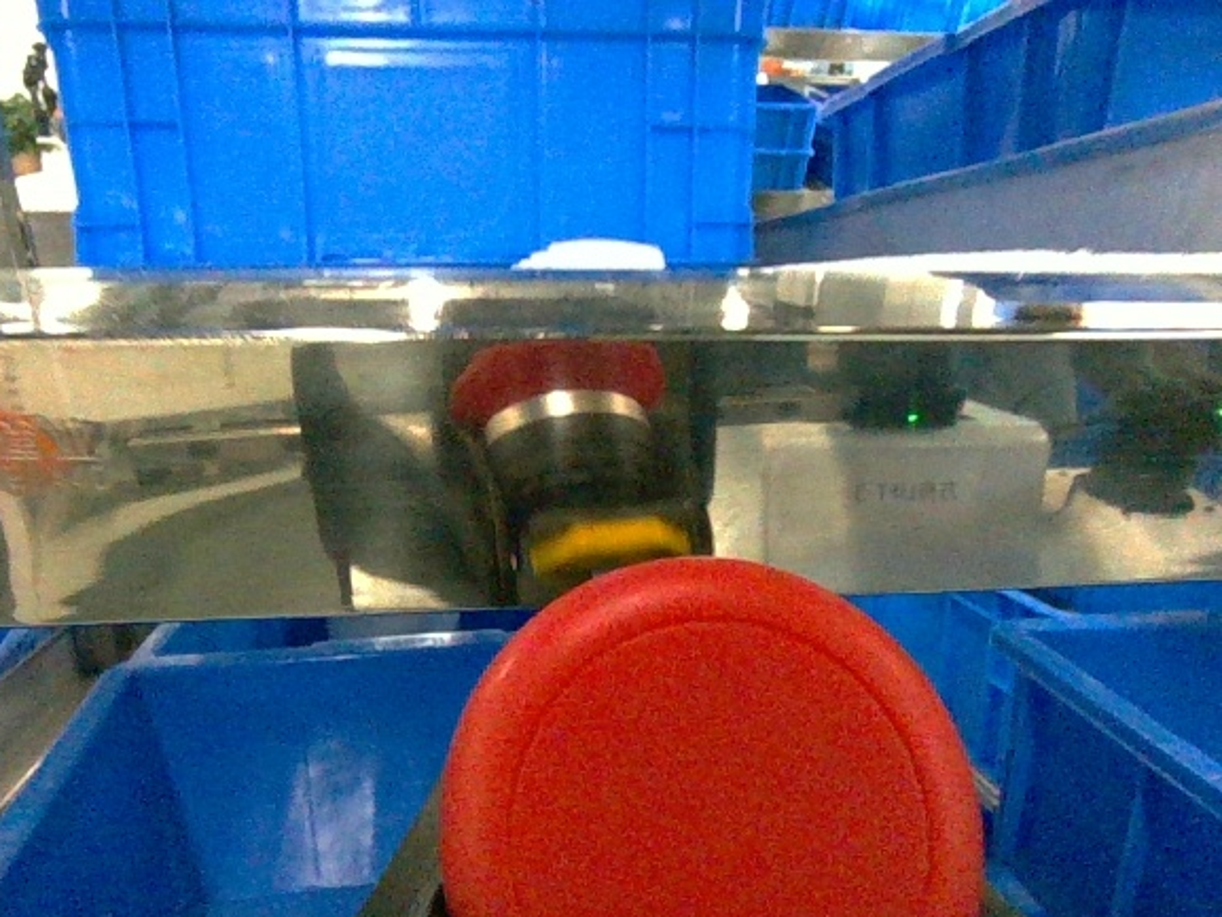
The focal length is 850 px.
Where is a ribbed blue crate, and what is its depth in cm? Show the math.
Location: (250, 132)
Endpoints: (68, 134), (752, 134)
Span in the image = 752 - 68 = 684 px
Physical span ≈ 39.6 cm
Distance = focal length × physical span / span in the image = 850 × 39.6 / 684 = 49.2 cm
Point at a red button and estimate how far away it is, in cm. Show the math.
Location: (710, 803)
Endpoints: (445, 787), (973, 787)
Span in the image = 973 - 445 = 528 px
Physical span ≈ 4.0 cm
Distance = focal length × physical span / span in the image = 850 × 4.0 / 528 = 6.4 cm
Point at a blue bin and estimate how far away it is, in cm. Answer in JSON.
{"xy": [212, 820], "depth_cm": 54.6}
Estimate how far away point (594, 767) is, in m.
0.06
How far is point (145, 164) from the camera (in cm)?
47.9
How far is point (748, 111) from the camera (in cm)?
51.9
